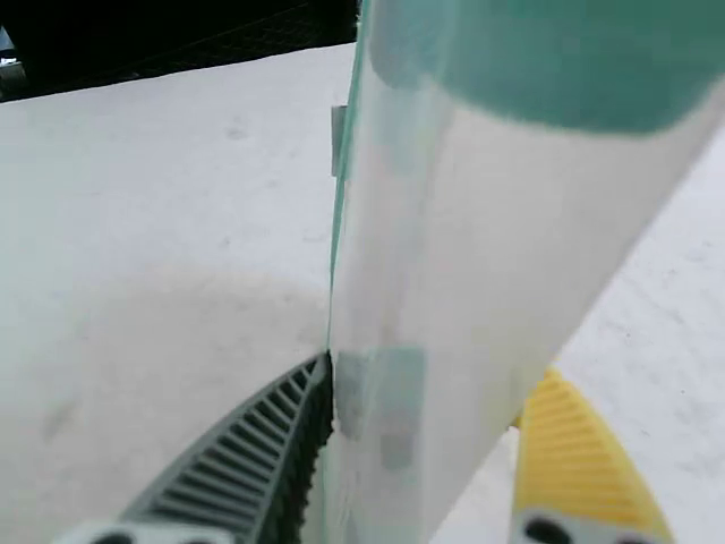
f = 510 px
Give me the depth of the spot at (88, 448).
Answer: 228 mm
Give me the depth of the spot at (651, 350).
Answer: 268 mm
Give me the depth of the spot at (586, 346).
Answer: 269 mm
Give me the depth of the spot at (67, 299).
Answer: 282 mm
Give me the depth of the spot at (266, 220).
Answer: 326 mm
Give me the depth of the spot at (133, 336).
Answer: 267 mm
